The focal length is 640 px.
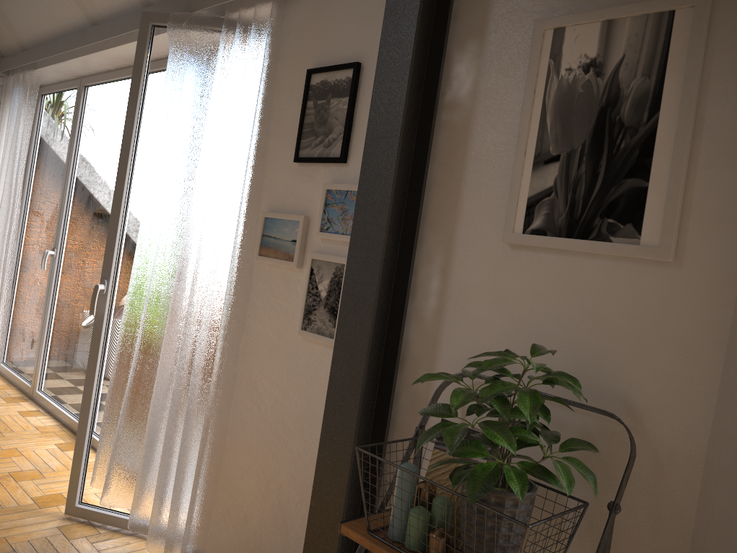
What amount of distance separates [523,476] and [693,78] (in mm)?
889

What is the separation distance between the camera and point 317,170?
7.19 ft

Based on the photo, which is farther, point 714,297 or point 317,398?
point 317,398

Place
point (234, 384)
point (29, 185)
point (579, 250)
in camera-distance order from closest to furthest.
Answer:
point (579, 250), point (234, 384), point (29, 185)

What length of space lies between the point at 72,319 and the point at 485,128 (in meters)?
3.38

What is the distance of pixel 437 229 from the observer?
5.93 ft

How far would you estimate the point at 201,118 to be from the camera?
268 cm

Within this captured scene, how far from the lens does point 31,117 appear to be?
4.38m

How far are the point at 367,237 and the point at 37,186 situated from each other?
4.06 m

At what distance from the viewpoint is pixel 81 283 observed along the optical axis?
13.5 feet

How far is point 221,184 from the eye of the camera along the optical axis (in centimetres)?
255

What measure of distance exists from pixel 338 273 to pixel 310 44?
866mm

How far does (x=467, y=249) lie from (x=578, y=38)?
0.59 metres

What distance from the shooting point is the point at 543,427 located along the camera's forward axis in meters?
1.38

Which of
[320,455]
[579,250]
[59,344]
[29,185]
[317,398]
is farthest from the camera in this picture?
[29,185]

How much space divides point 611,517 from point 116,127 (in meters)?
3.67

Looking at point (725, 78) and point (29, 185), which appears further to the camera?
point (29, 185)

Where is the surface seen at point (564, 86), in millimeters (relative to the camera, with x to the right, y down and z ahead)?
(478, -464, 1543)

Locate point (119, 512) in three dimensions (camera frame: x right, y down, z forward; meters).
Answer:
(-1.08, 1.02, 2.82)

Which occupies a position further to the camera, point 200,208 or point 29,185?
point 29,185

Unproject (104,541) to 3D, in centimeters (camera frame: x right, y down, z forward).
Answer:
(-109, 109, 269)

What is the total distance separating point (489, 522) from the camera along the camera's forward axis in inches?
49.2

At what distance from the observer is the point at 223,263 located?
2472mm
